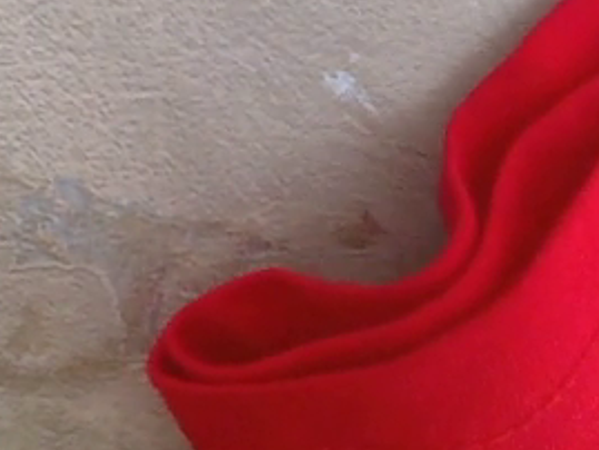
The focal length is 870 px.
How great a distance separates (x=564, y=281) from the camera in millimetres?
90

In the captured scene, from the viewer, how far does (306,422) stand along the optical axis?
0.09 m

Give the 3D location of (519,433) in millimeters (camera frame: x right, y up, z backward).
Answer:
(23, -21, -93)

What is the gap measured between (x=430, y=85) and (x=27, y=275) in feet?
0.14

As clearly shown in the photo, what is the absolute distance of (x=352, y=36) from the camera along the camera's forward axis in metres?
0.09

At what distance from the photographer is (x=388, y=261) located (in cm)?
9.3

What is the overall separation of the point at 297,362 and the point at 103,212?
2.4cm

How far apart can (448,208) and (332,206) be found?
1.2 centimetres

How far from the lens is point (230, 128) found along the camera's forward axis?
8.3 centimetres

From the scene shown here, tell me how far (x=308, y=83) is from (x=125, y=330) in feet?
0.10

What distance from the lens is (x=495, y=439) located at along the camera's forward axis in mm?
92

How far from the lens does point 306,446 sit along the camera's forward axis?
0.287ft

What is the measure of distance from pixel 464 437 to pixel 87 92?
0.05m

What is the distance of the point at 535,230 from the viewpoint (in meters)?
0.09

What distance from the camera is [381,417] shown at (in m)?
0.09

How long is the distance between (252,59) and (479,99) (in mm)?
24

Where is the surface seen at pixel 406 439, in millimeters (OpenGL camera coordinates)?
(11, -21, -89)

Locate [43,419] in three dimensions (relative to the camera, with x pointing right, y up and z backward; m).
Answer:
(-0.025, -0.019, -0.085)
